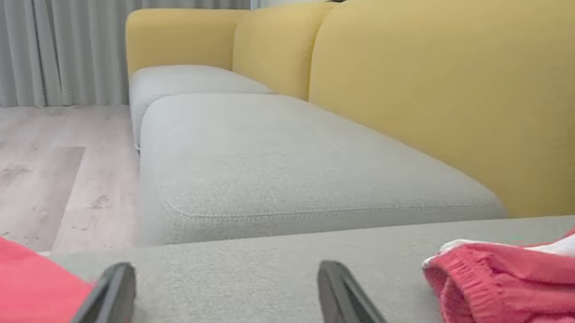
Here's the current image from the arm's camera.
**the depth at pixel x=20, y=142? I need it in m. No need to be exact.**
Relative to the camera, pixel x=20, y=142 sits at a depth of 2.25m.

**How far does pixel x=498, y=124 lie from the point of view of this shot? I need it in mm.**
The camera sees pixel x=498, y=124 at a depth of 876mm.

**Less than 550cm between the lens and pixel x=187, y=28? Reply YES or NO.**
YES

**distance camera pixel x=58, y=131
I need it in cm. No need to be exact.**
Seen from the camera, pixel x=58, y=131 lies at a depth of 254cm.

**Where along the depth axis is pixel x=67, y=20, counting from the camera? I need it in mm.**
The estimated depth of pixel x=67, y=20 from the camera is 3300mm.

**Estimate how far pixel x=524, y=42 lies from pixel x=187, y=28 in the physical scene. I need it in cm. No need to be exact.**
In the real scene, pixel x=187, y=28 and pixel x=524, y=42 are separated by 223cm, point to point.

